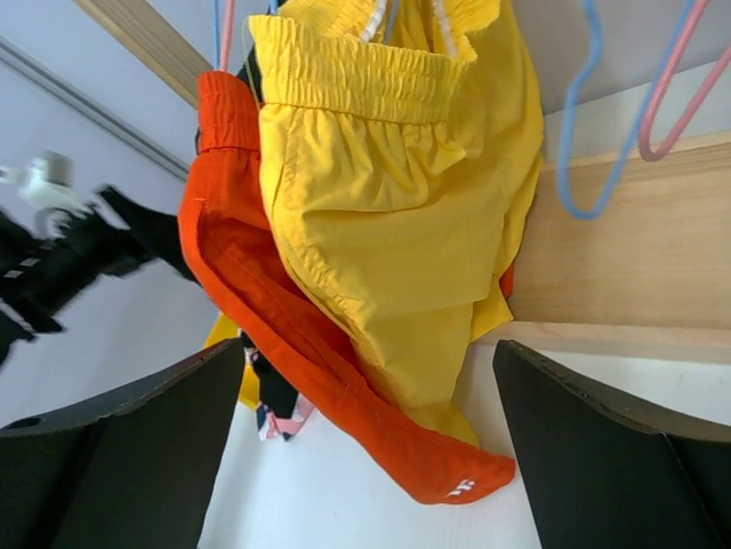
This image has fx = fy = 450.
The distance from the camera to the yellow shorts at column 388, row 195 is 295 mm.
Between the spot at column 404, row 159 and the spot at column 506, row 498, the one closer to the camera is the spot at column 404, row 159.
The spot at column 160, row 450 appears at a camera distance of 89 mm.
Of the spot at column 647, row 295 and the spot at column 482, row 355, the camera is farther from the spot at column 482, row 355.
Judging by eye, the spot at column 612, row 154 is 522 mm from the camera.
In camera coordinates, the spot at column 607, row 319 has a depth of 493 mm.
